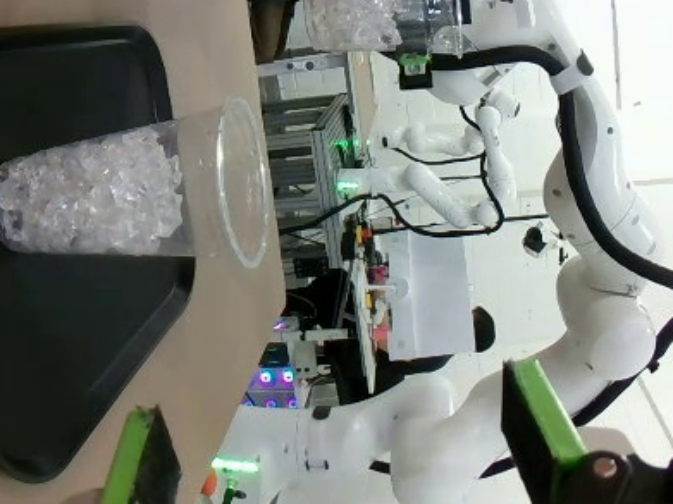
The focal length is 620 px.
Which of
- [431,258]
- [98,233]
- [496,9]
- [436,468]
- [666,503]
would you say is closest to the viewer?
[666,503]

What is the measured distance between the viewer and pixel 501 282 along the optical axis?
4.11m

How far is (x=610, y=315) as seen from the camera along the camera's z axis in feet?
2.40

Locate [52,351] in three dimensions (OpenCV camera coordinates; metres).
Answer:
(-0.189, 0.068, 0.381)

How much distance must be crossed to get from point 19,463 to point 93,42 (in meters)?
0.31

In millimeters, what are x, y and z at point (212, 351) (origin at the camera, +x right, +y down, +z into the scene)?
(-141, 114, 690)

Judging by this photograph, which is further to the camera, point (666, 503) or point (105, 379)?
point (105, 379)

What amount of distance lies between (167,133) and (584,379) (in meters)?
0.67

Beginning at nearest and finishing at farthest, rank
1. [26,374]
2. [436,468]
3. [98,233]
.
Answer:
1. [98,233]
2. [26,374]
3. [436,468]

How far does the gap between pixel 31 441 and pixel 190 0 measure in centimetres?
50.2

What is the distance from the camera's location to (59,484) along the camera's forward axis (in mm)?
373

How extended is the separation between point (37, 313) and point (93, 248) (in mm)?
81

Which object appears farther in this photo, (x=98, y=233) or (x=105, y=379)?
(x=105, y=379)

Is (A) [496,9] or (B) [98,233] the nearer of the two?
(B) [98,233]

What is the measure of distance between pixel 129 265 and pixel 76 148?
19.7 centimetres

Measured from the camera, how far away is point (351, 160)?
9.271 ft

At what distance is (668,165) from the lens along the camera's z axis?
3.93 meters

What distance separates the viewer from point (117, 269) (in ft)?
1.57

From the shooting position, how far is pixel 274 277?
3.278 feet

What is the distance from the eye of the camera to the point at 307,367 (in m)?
2.99

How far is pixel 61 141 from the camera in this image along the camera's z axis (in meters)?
0.40

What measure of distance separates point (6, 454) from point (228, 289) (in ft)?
1.48

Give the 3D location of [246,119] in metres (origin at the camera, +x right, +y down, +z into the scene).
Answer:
(-0.050, -0.074, 0.339)
